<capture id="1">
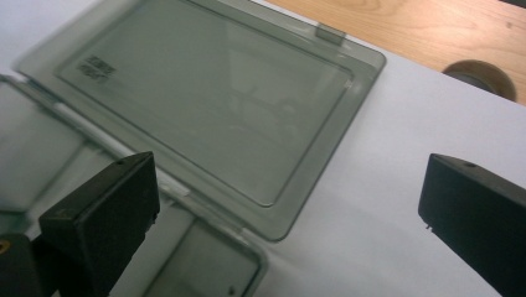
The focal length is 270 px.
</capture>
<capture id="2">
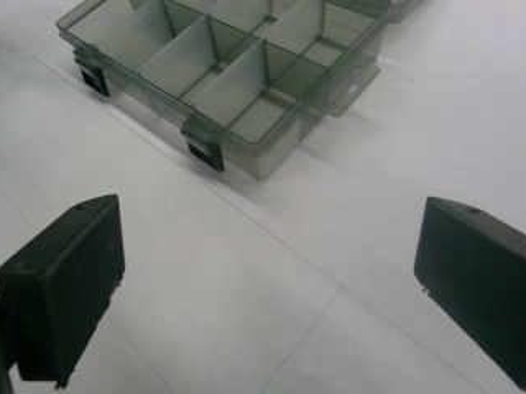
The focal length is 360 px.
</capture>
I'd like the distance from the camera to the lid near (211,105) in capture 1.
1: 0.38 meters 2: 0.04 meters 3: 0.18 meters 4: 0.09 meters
3
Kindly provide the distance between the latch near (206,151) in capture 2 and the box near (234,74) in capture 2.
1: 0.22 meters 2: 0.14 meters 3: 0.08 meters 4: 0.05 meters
4
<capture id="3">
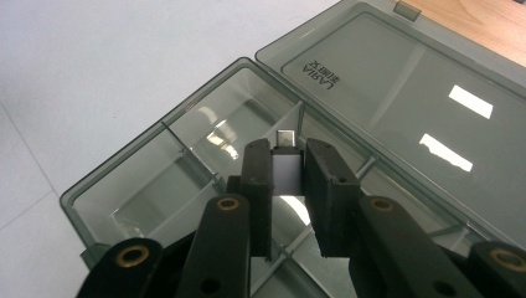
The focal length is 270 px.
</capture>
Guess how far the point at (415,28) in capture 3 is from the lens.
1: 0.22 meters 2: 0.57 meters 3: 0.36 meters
1
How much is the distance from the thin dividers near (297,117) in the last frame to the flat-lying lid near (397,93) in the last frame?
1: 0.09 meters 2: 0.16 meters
1
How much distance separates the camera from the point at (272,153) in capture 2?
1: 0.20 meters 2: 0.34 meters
1
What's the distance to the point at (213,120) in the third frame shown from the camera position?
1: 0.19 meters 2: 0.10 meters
1
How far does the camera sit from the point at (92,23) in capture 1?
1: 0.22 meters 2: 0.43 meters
1
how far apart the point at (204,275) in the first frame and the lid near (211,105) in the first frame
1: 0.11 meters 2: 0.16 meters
1
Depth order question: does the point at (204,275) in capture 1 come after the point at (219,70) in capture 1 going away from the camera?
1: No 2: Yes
1
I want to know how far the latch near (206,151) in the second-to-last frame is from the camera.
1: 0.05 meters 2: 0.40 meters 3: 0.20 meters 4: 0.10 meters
3
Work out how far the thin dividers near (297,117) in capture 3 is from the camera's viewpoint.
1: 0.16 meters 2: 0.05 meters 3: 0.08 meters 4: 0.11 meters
1
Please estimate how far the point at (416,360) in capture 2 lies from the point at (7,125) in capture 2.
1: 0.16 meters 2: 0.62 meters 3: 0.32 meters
3
